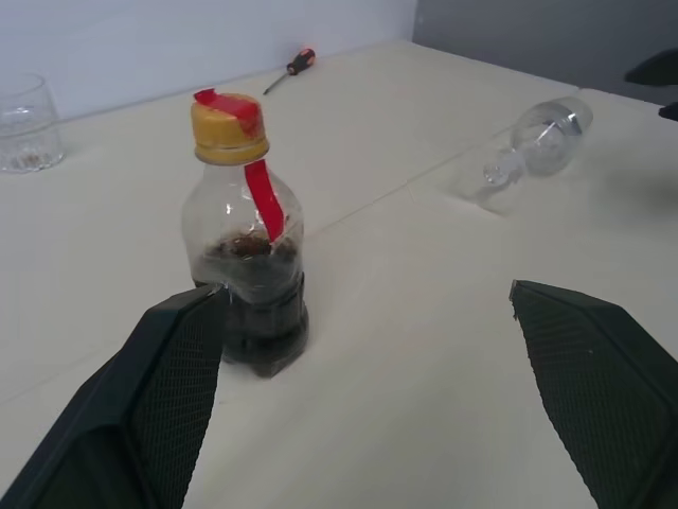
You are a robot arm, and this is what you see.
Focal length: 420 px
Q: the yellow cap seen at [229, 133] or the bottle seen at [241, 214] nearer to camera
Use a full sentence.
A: Comparing how far the yellow cap seen at [229, 133] and the bottle seen at [241, 214] are from the camera, the nearer is the yellow cap.
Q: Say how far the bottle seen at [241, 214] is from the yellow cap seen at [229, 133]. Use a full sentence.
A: The bottle seen at [241, 214] and the yellow cap seen at [229, 133] are 1.7 inches apart.
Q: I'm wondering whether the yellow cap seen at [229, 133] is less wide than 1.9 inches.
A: yes
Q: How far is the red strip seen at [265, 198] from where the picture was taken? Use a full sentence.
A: From where the picture was taken, the red strip seen at [265, 198] is about 8.0 inches away.
